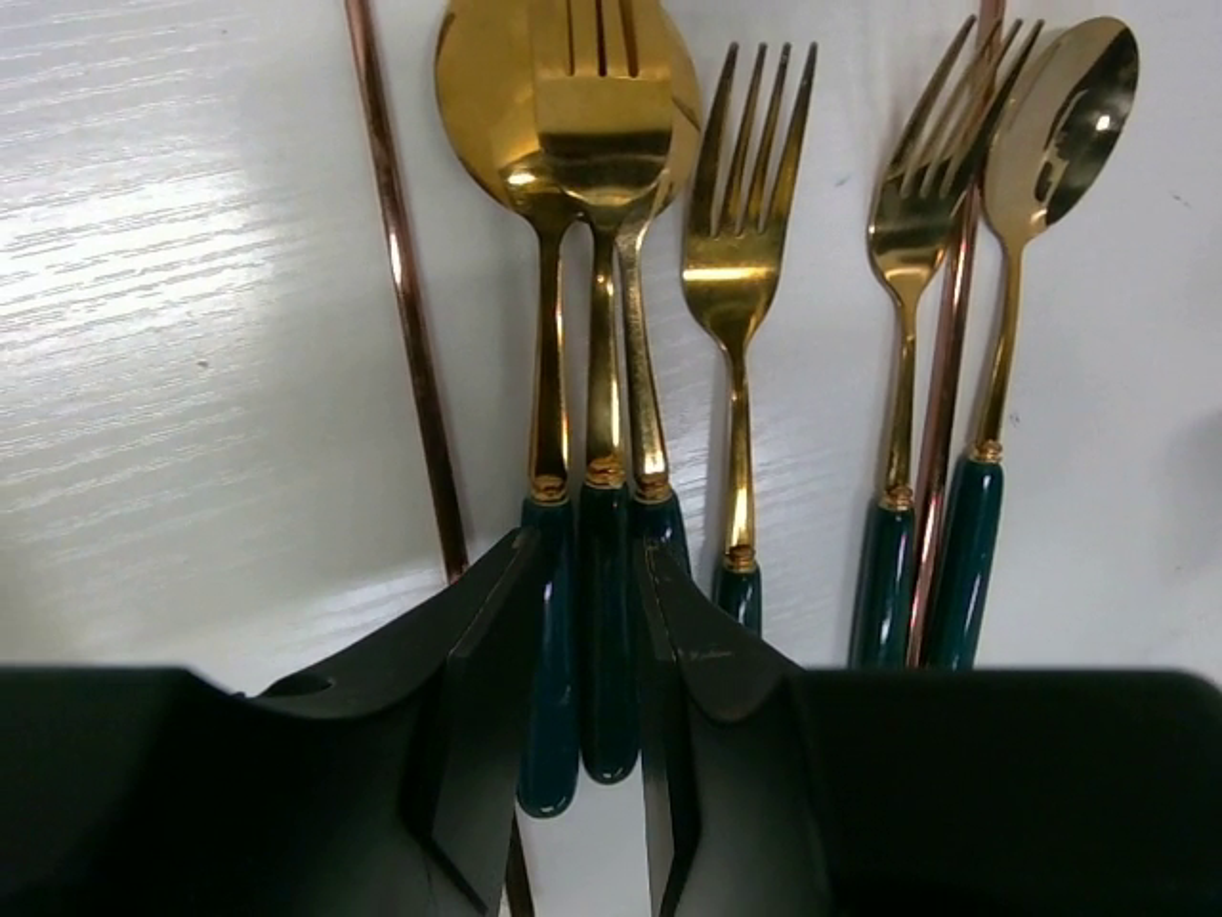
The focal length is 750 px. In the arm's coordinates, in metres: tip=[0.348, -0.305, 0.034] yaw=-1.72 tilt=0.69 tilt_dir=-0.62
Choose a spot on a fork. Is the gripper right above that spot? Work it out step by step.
Fork: pixel (736, 239)
Where the gripper would land: (568, 535)
Gap right in the picture: about 0.040 m
Gap up in the picture: about 0.060 m
Picture right, in the arm's axes = (cos(yaw), sin(yaw)) = (cos(-1.72), sin(-1.72)) = (-0.149, -0.989)
Picture up, in the arm's axes = (-sin(yaw), cos(yaw)) = (0.989, -0.149)
Move = gap right * picture right + gap up * picture up = 0.040 * (-0.149, -0.989) + 0.060 * (0.989, -0.149) = (0.053, -0.049) m
New position = tip + move = (0.348, -0.305) + (0.053, -0.049) = (0.401, -0.354) m
Length of the move = sqrt(0.053^2 + (-0.049)^2) = 0.072 m
Lined up (within 0.02 m)? 0.072 >= 0.02, so no
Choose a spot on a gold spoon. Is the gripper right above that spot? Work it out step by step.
Gold spoon: pixel (1062, 123)
Where the gripper would land: (568, 535)
Gap right in the picture: about 0.114 m
Gap up in the picture: about 0.086 m
Picture right, in the arm's axes = (cos(yaw), sin(yaw)) = (cos(-1.72), sin(-1.72)) = (-0.149, -0.989)
Picture up, in the arm's axes = (-sin(yaw), cos(yaw)) = (0.989, -0.149)
Move = gap right * picture right + gap up * picture up = 0.114 * (-0.149, -0.989) + 0.086 * (0.989, -0.149) = (0.068, -0.126) m
New position = tip + move = (0.348, -0.305) + (0.068, -0.126) = (0.416, -0.431) m
Length of the move = sqrt(0.068^2 + (-0.126)^2) = 0.143 m
Lined up (within 0.02 m)? 0.143 >= 0.02, so no
